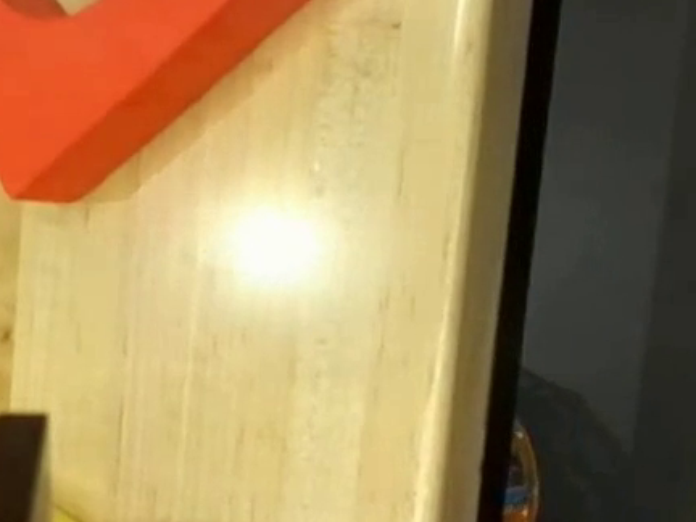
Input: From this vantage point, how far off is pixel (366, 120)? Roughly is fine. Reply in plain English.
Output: I'd say 38 centimetres.
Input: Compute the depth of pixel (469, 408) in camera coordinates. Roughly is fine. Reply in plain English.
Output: Somewhere near 38 centimetres.
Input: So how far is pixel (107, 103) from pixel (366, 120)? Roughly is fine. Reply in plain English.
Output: Around 8 centimetres.
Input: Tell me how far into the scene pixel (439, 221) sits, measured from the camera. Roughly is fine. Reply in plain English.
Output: Looks like 37 centimetres.
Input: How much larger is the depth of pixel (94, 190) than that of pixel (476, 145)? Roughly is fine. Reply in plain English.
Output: by 7 centimetres
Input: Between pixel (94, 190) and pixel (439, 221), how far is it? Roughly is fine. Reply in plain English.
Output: 14 centimetres or so.
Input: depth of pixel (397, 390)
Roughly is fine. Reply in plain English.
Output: It's roughly 38 centimetres from the lens.
